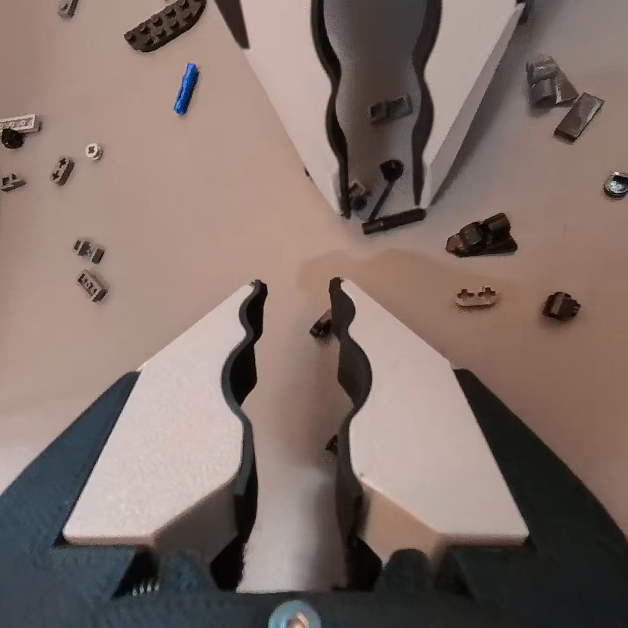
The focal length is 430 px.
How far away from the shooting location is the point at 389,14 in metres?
0.19

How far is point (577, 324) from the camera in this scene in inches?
5.99

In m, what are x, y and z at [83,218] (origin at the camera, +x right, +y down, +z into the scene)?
(-0.118, -0.048, 0.217)

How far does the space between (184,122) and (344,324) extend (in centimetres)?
14.9

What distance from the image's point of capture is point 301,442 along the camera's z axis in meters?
0.17

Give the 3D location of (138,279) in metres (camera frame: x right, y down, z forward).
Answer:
(-0.084, -0.016, 0.203)

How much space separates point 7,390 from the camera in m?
0.21

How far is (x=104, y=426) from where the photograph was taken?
7.8cm

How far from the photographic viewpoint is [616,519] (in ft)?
0.46

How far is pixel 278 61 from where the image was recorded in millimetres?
124

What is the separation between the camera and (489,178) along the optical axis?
0.17 metres

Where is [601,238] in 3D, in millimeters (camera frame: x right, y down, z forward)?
(99, -26, 155)

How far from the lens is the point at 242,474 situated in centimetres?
7.0
